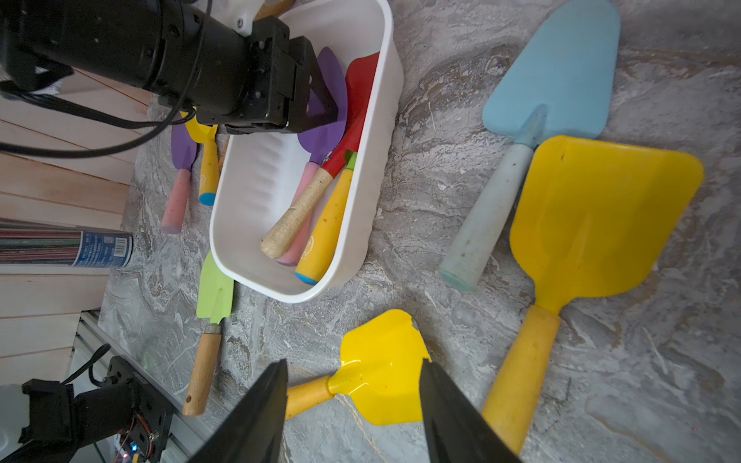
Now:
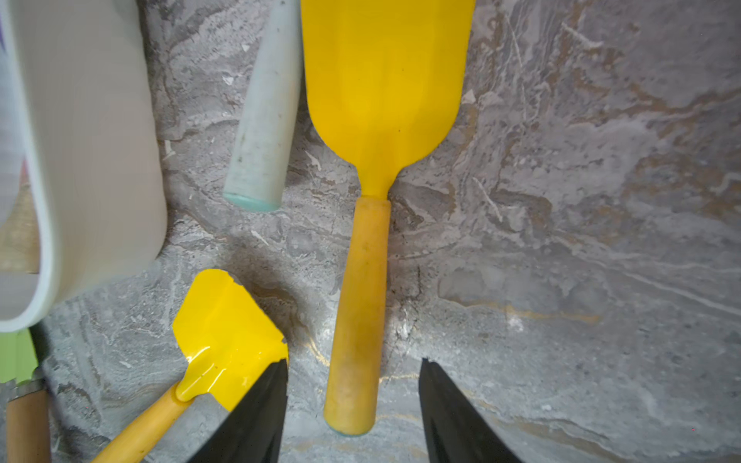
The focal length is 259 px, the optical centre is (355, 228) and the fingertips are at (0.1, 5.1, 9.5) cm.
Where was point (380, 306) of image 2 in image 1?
[536, 397]
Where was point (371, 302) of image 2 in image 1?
[531, 390]
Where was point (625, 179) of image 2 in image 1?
out of view
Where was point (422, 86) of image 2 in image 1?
[613, 248]
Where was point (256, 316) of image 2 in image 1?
[414, 356]
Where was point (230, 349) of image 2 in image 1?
[378, 370]
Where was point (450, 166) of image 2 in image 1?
[621, 310]
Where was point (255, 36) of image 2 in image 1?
[472, 167]
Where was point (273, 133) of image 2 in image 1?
[488, 245]
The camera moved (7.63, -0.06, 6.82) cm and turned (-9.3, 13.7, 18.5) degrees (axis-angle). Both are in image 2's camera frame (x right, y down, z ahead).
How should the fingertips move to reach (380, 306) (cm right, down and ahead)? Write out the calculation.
Match in image 1: (536, 397)
Lens distortion: small
Corrected for the turn = (536, 397) rotated by (9.3, -13.7, -18.5) degrees = (477, 283)
Shift in x = 477 − 380 = 97 px
Pixels from centre = 477 − 355 = 122 px
Depth = (focal length × move right − pixels from centre × move ahead) ÷ shift = (259 × 7.63 − 122 × 6.82) ÷ 97 = (1976.17 − 832.04) ÷ 97 = 1144.13 ÷ 97 = 11.8 cm
Right of the camera ≈ 1.2 cm
Down from the camera ≈ 3.3 cm
Offset = (right, down, depth) − fingertips = (1.2, 3.3, 11.8) − (0.1, 5.1, 9.5) = (1.1, -1.8, 2.3) cm
Would closing now pinch that exact spot? no
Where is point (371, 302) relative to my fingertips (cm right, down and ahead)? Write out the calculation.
Match in image 1: (531, 390)
Lens distortion: small
Corrected for the turn = (531, 390) rotated by (9.3, -13.7, -18.5) degrees = (472, 279)
Shift in x = 472 − 371 = 101 px
Pixels from centre = 472 − 355 = 117 px
Depth = (focal length × move right − pixels from centre × move ahead) ÷ shift = (259 × 7.63 − 117 × 6.82) ÷ 101 = (1976.17 − 797.94) ÷ 101 = 1178.23 ÷ 101 = 11.7 cm
Right of the camera ≈ 0.7 cm
Down from the camera ≈ 3.1 cm
Offset = (right, down, depth) − fingertips = (0.7, 3.1, 11.7) − (0.1, 5.1, 9.5) = (0.6, -2.0, 2.2) cm
Would closing now pinch that exact spot? no
